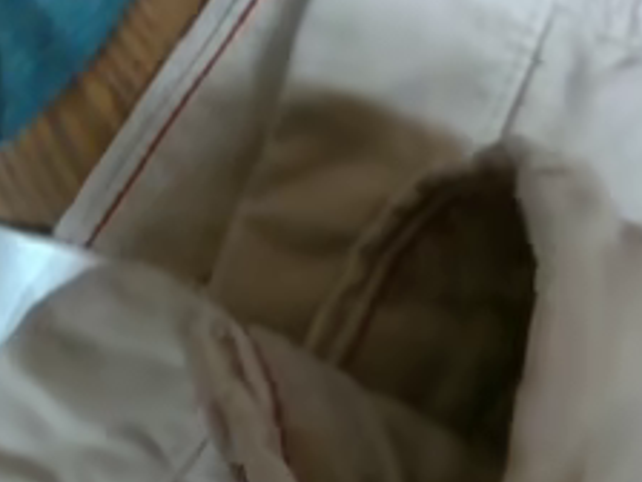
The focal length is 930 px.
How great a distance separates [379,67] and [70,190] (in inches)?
2.41

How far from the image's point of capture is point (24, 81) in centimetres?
15.7

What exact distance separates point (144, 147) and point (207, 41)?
0.02 meters

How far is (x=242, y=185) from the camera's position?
0.18m

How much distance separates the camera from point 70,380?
146 millimetres

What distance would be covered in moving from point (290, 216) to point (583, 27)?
0.204 ft

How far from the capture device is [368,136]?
0.587 ft

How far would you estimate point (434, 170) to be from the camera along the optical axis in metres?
0.17

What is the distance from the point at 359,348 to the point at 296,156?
0.04m

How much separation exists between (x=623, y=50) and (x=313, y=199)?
0.06 m

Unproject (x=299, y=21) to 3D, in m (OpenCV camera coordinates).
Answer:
(-0.005, -0.040, 0.178)

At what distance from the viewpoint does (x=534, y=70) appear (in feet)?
0.60

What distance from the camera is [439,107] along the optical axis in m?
0.18

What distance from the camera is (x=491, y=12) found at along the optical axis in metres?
0.18

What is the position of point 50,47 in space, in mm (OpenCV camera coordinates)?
(-48, -34, 161)

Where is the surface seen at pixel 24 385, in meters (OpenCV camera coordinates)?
(-0.048, 0.024, 0.146)

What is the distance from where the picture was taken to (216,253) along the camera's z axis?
0.18 meters
